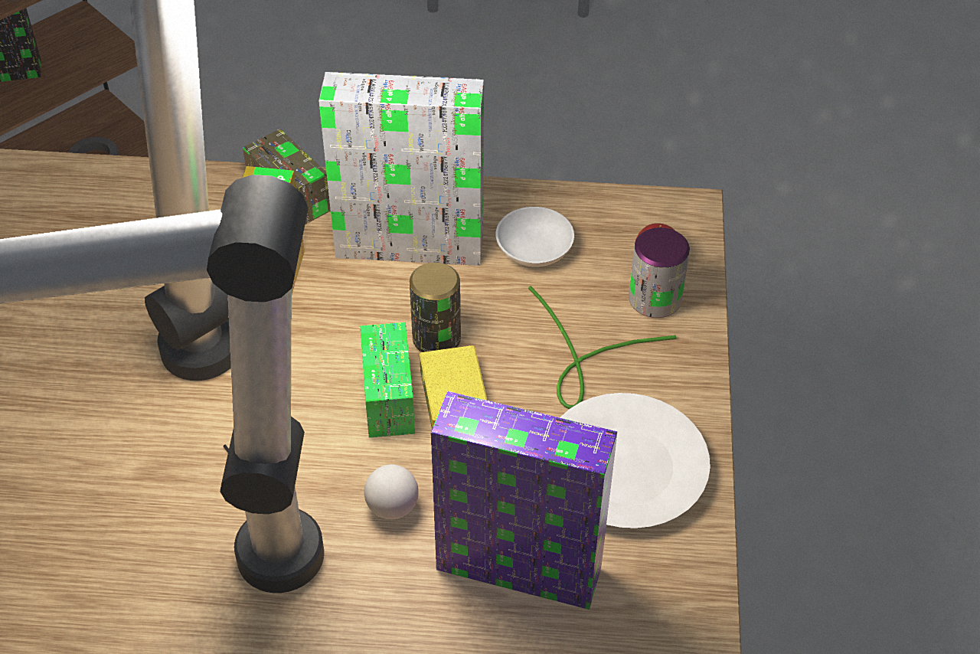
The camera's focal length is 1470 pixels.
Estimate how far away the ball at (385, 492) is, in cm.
179.7
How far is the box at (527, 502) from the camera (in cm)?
161.9
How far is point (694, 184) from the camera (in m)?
3.316
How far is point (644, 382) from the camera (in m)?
1.959
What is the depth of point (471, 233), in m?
2.047
